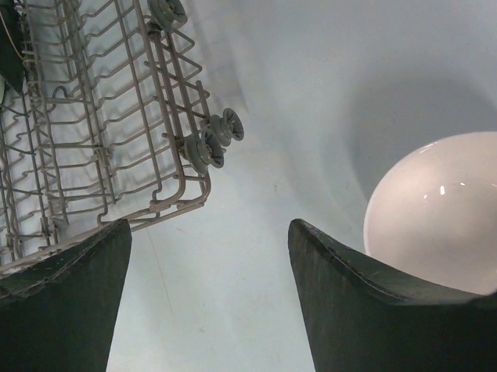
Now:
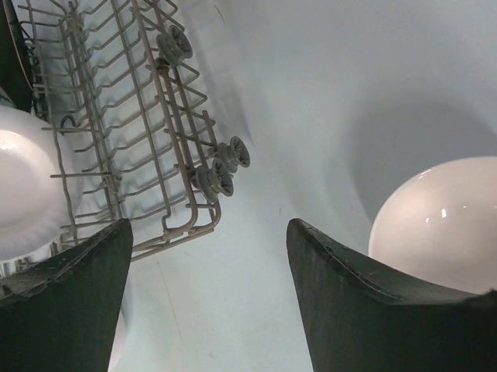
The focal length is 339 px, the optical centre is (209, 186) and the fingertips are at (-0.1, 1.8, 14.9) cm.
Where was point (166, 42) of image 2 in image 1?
[158, 5]
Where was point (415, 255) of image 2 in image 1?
[410, 233]
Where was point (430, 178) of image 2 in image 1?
[429, 154]
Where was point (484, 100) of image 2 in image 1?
[487, 74]
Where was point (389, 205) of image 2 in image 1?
[386, 182]
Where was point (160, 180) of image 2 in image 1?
[152, 154]
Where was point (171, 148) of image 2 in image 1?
[162, 120]
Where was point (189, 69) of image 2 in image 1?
[184, 38]
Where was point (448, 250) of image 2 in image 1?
[444, 228]
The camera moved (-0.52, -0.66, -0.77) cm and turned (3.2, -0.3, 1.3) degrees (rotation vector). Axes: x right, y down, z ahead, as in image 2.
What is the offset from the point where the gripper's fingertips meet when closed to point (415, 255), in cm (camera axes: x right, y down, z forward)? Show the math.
Same point in image 1: (410, 233)
Lens distortion: small
Without the rotation = (410, 233) rotated by (-3.2, 0.3, -1.3) degrees = (415, 248)
Disparity in y = 248 − 255 = -7 px, too small to triangulate
Estimated depth ≈ 22.5 cm
Right of the camera = (x − centre x) × depth ÷ focal length = (415 − 209) × 22.5 ÷ 339 = 13.7 cm
Down from the camera = (y − centre y) × depth ÷ focal length = (255 − 186) × 22.5 ÷ 339 = 4.6 cm
From the fingertips = (right, down, depth) − fingertips = (13.7, 4.6, 22.5) − (-0.1, 1.8, 14.9) = (13.8, 2.8, 7.6) cm
Between the fingers? no
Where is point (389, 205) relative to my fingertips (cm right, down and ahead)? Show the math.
Same point in image 1: (386, 182)
Lens distortion: small
Without the rotation = (386, 182) rotated by (-3.2, 0.3, -1.3) degrees = (388, 197)
Disparity in y = 197 − 205 = -8 px, too small to triangulate
Estimated depth ≈ 20.8 cm
Right of the camera = (x − centre x) × depth ÷ focal length = (389 − 209) × 20.8 ÷ 339 = 11.0 cm
Down from the camera = (y − centre y) × depth ÷ focal length = (205 − 186) × 20.8 ÷ 339 = 1.2 cm
From the fingertips = (right, down, depth) − fingertips = (11.0, 1.2, 20.8) − (-0.1, 1.8, 14.9) = (11.1, -0.6, 5.9) cm
Between the fingers? no
